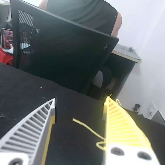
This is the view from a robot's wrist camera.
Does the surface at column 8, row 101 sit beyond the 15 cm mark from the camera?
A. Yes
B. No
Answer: A
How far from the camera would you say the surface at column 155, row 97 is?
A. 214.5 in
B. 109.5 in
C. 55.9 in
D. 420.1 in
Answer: C
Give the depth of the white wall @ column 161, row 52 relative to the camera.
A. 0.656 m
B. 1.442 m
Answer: B
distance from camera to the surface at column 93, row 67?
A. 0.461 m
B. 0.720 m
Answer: B
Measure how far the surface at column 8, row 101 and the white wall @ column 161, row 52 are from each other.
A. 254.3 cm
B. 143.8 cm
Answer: B
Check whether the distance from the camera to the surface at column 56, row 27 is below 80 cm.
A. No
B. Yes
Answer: B
